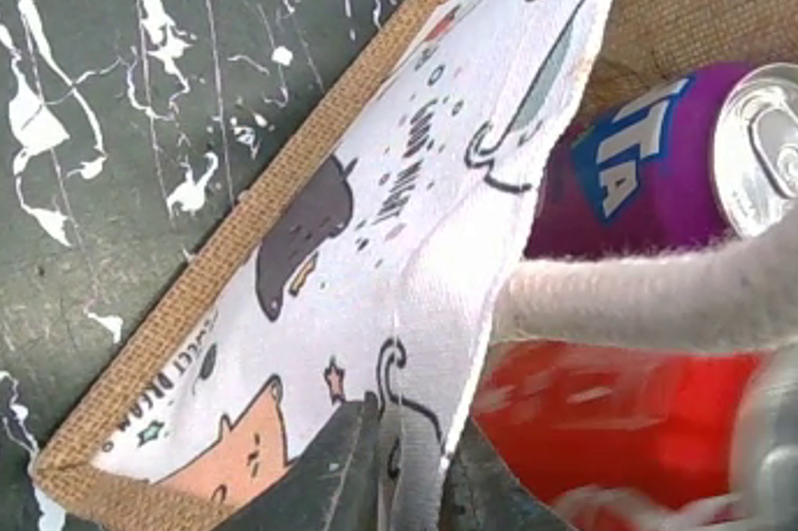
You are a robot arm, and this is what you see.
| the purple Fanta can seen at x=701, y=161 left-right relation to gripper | Right |
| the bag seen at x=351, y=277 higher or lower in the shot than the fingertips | Higher |
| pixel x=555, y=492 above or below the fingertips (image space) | Below |
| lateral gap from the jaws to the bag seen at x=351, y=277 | Left by 11 mm |
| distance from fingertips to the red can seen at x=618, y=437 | 35 mm |
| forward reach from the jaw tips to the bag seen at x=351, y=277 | 33 mm |
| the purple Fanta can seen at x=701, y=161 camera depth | 218 mm |
